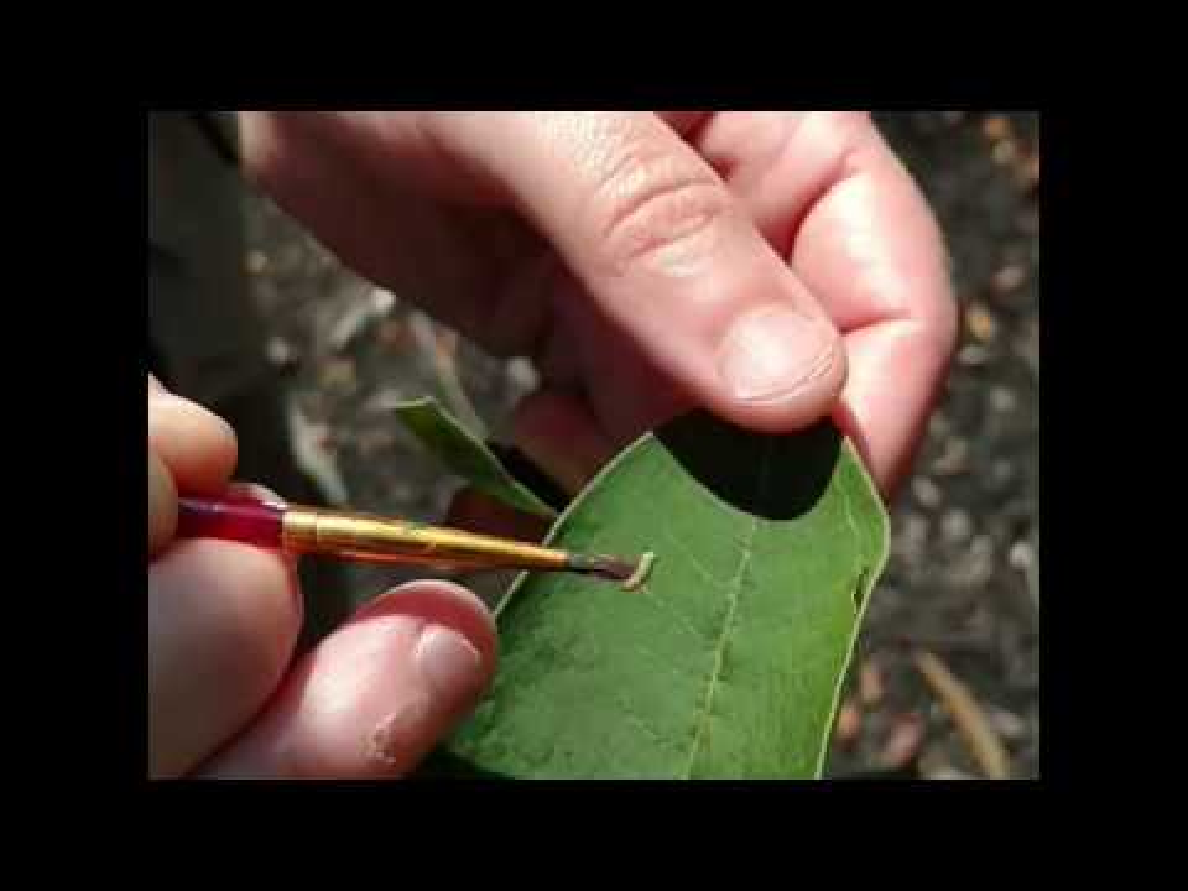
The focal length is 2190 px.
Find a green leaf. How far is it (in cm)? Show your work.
Pixel: (691, 617)
Endpoints: (488, 775), (860, 469)
Span in the image = √((860 − 488)² + (775 − 469)²) = 482 px
Real span ≈ 7.2 cm
Depth = focal length × real span ÷ span in the image = 2190 × 7.2 ÷ 482 = 32.7 cm
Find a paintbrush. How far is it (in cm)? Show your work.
Pixel: (377, 540)
Endpoints: (179, 511), (634, 570)
Span in the image = √((634 − 179)² + (570 − 511)²) = 459 px
Real span ≈ 6.8 cm
Depth = focal length × real span ÷ span in the image = 2190 × 6.8 ÷ 459 = 32.4 cm
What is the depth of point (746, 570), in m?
0.331
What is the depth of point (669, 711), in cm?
32.1
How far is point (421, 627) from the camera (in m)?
0.333
